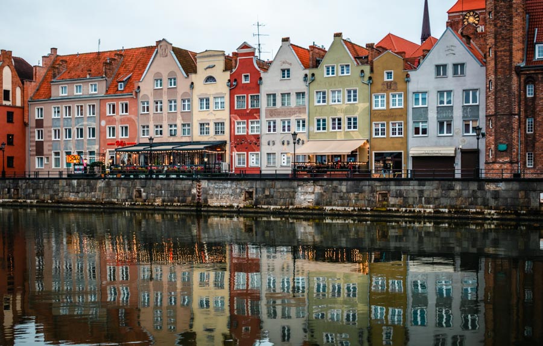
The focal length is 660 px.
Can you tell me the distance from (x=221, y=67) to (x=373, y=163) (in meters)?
18.7

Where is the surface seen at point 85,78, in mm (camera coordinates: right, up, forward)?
(-20631, 10499, 73500)

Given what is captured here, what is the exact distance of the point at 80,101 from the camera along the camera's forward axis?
242 ft

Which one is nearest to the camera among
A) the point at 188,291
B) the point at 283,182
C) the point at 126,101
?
the point at 188,291

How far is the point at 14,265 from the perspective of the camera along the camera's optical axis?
27469 mm

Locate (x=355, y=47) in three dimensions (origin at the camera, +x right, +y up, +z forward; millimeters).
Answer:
(8155, 12159, 64250)

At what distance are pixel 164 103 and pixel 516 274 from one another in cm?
5061

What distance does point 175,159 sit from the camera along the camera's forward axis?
2557 inches

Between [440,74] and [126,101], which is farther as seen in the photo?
[126,101]

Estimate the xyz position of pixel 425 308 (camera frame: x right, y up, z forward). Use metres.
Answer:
(4.49, -3.95, 19.39)

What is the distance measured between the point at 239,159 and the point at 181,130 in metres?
7.64

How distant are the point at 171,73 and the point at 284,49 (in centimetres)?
1309

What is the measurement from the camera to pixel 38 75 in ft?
257

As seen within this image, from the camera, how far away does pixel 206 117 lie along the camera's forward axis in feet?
221

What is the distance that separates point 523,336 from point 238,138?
50.5m

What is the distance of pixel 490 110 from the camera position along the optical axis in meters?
52.1

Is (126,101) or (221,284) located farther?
(126,101)

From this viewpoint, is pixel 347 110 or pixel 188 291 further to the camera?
pixel 347 110

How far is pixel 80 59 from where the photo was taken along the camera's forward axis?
77.4 m

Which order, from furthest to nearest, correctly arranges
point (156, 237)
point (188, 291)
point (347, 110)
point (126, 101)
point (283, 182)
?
point (126, 101) > point (347, 110) > point (283, 182) > point (156, 237) > point (188, 291)

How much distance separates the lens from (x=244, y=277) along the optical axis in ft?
79.4

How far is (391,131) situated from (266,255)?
1249 inches

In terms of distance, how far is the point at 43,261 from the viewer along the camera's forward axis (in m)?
28.4
